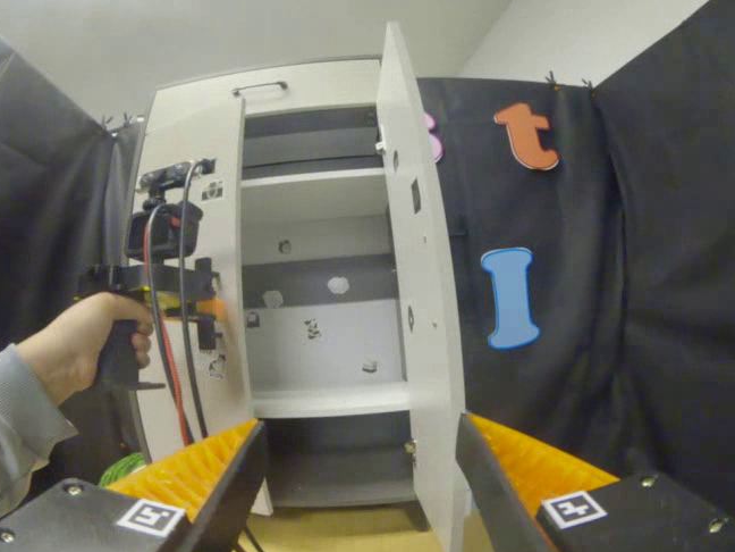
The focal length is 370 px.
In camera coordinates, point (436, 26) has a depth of 203 centimetres.
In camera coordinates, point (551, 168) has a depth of 98 centimetres.
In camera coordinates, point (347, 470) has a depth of 70 centimetres.
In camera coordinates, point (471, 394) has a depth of 93 centimetres.
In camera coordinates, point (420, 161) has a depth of 35 centimetres.
